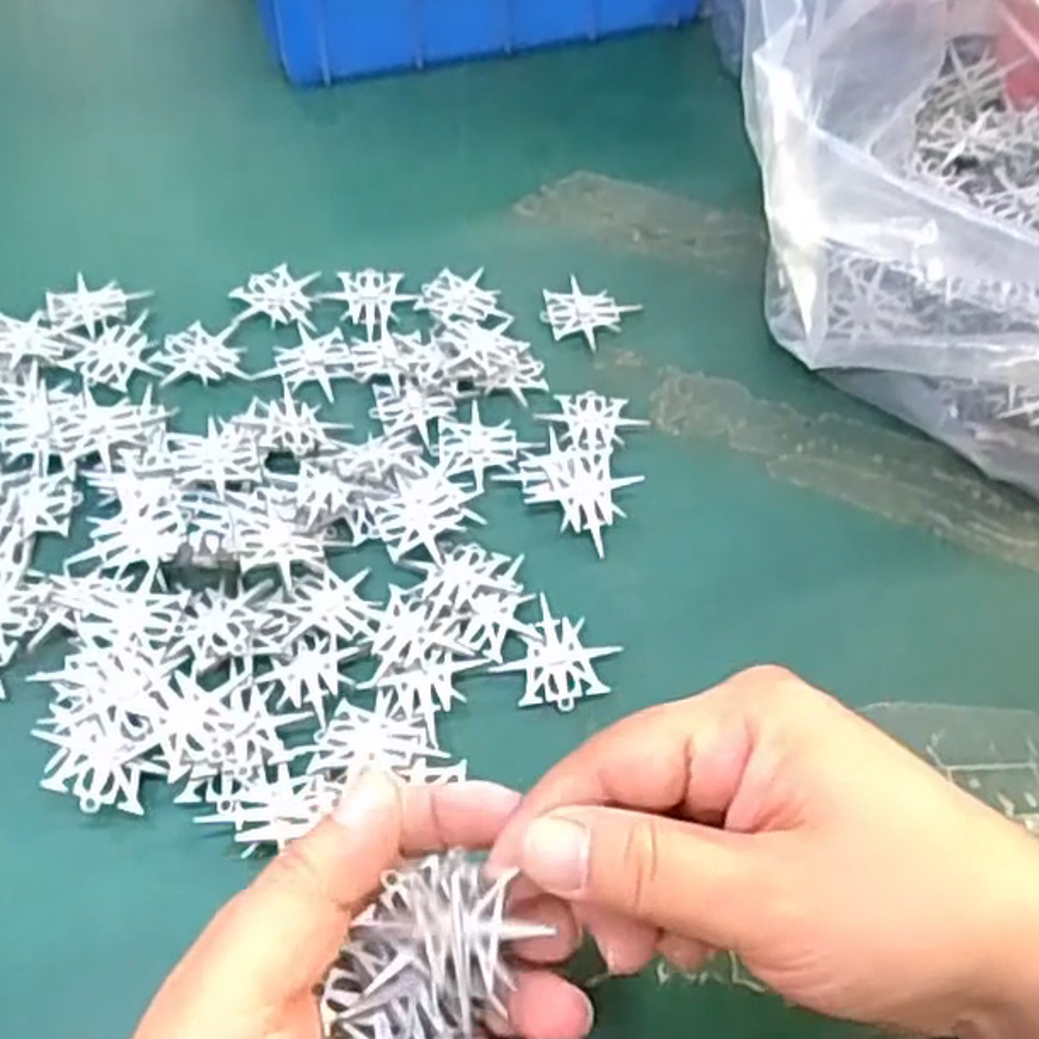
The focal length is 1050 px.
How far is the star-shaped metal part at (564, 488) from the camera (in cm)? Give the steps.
Edges: (499, 476), (604, 550)
Physical size ≈ 4.6 cm
Size in the image = √((604 − 499)² + (550 − 476)²) = 128 px
Depth = focal length × physical size ÷ size in the image = 1050 × 4.6 ÷ 128 = 37.7 cm
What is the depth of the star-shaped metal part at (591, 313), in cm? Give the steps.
Edges: (542, 295), (619, 329)
Physical size ≈ 3.5 cm
Size in the image = √((619 − 542)² + (329 − 295)²) = 84 px
Depth = focal length × physical size ÷ size in the image = 1050 × 3.5 ÷ 84 = 43.8 cm
